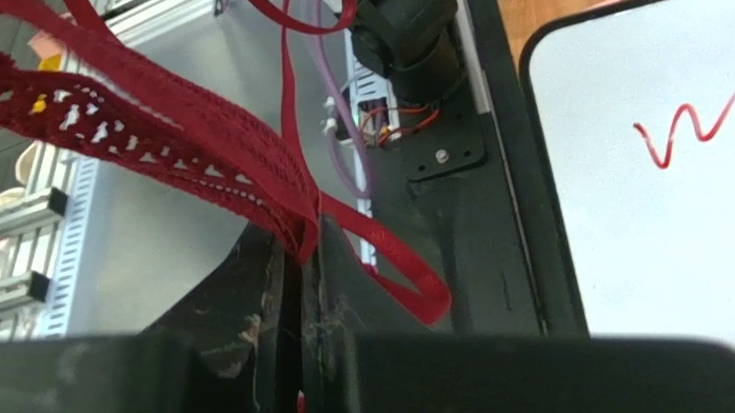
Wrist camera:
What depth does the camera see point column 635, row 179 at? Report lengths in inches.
13.9 inches
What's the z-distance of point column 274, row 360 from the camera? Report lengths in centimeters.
7.7 centimeters
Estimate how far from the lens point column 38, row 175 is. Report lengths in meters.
0.843 meters
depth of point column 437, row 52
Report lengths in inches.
22.3 inches
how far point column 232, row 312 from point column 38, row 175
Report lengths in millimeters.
862 millimeters
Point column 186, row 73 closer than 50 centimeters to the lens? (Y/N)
N
